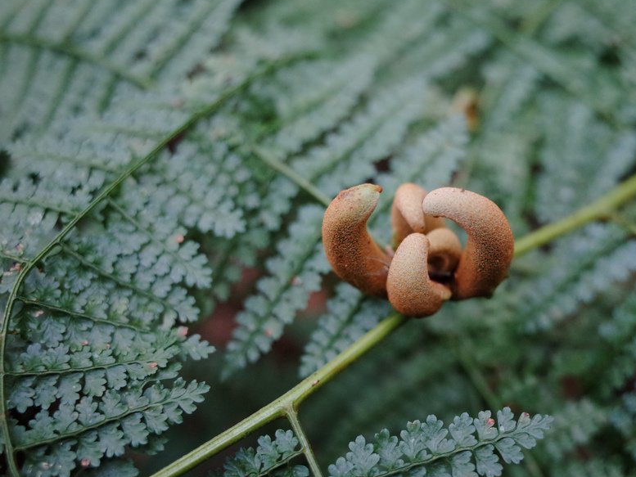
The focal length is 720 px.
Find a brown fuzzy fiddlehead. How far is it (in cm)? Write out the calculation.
Location: (420, 245)
Edges: (322, 237), (511, 254)
Apparent span = sqrt((511 - 322)**2 + (254 - 237)**2) = 190 px
Actual span ~ 4.1 cm
Depth = focal length * actual span / apparent span = 720 * 4.1 / 190 = 15.5 cm
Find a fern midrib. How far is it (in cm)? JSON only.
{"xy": [428, 461], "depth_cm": 15.8}
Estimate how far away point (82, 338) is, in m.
0.165
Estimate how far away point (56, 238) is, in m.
0.168
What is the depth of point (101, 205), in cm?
17.6
